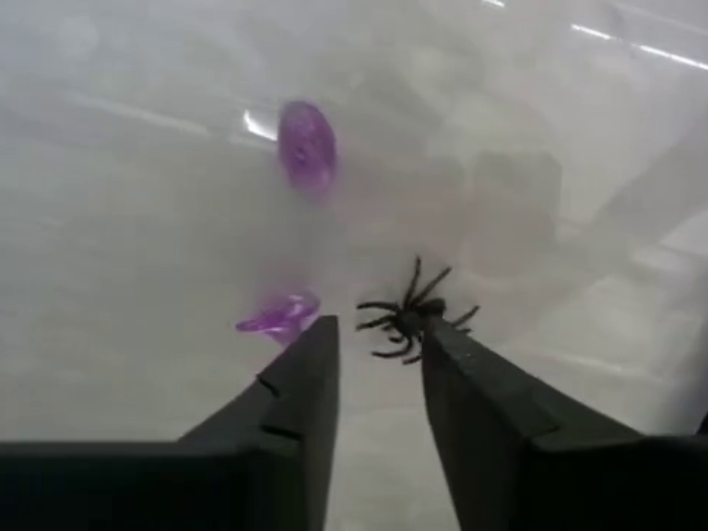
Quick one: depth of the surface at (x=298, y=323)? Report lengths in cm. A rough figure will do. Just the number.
15
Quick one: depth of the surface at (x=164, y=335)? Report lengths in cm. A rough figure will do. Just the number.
16
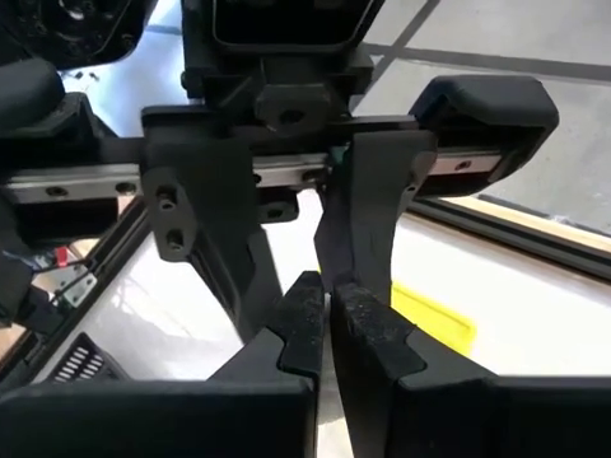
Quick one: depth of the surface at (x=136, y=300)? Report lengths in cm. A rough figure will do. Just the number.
56
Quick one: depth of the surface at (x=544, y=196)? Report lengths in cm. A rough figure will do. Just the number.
122
